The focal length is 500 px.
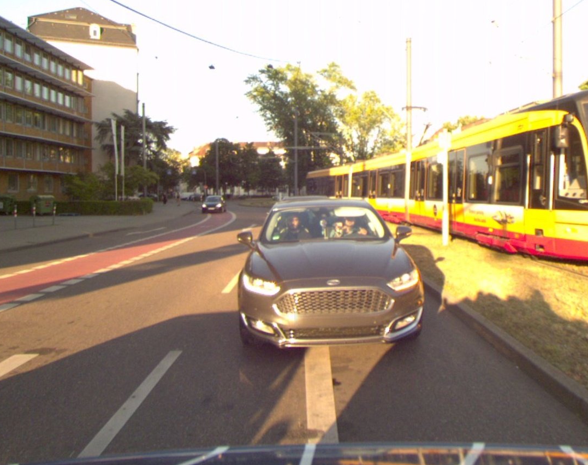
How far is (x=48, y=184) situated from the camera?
53.0 m

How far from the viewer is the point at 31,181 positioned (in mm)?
50041

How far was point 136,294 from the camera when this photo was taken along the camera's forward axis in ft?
29.0

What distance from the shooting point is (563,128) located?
8.96 metres

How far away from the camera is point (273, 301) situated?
14.5 ft

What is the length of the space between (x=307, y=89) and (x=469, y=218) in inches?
2222

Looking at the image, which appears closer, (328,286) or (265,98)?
(328,286)

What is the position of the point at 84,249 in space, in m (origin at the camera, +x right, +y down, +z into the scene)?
(-6.92, 0.53, 16.96)

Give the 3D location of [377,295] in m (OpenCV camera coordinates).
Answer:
(0.77, 0.55, 4.50)

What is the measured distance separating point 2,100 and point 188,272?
4121 cm

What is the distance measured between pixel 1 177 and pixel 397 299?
47225 mm

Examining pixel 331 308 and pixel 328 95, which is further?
pixel 328 95

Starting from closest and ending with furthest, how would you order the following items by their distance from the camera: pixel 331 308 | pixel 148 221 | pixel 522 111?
pixel 331 308 < pixel 522 111 < pixel 148 221

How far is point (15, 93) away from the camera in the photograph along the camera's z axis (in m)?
44.9

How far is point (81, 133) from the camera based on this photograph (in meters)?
58.4

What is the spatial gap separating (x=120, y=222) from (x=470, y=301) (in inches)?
1050

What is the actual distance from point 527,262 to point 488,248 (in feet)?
3.40

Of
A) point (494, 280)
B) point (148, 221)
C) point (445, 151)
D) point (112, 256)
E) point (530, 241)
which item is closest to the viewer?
point (494, 280)

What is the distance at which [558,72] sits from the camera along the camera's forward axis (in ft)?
49.5

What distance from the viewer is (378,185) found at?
2541 cm

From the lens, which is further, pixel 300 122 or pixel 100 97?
pixel 300 122

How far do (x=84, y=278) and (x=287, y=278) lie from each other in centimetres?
734

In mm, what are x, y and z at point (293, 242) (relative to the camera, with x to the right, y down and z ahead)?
(14, 115, 6728)
